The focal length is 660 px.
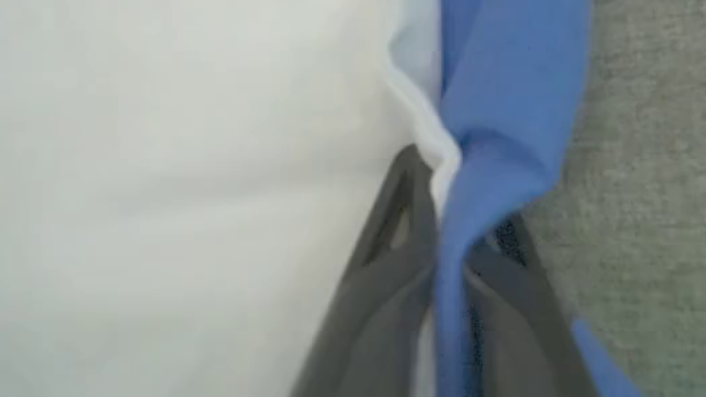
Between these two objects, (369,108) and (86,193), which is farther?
(86,193)

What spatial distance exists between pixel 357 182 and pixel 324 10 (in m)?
0.028

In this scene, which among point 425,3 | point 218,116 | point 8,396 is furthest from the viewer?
point 8,396

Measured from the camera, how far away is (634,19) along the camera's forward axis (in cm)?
8.4

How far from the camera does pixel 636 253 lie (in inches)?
3.29

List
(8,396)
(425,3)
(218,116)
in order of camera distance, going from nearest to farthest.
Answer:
(425,3), (218,116), (8,396)

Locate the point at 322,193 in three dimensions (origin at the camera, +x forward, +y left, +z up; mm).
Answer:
(109, 5, 1)

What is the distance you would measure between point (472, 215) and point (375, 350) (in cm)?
2.1

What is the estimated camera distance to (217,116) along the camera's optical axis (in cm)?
11.4

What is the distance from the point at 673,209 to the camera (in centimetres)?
8.1

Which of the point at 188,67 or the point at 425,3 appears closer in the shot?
the point at 425,3

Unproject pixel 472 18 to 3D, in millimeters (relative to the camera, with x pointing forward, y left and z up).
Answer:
(93, -17, 26)

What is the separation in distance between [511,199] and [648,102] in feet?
0.075

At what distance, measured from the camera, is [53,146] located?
130mm

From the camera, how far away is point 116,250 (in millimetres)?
124

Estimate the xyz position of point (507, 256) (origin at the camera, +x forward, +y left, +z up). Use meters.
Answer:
(0.084, -0.020, -0.007)

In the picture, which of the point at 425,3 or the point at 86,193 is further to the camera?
the point at 86,193

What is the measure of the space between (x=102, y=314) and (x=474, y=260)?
0.074 meters

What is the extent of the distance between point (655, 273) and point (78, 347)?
0.098 m

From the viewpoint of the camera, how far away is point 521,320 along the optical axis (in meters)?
0.072

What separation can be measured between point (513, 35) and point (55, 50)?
0.092m

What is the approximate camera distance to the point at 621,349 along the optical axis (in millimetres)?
85

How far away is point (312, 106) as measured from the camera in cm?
10.7
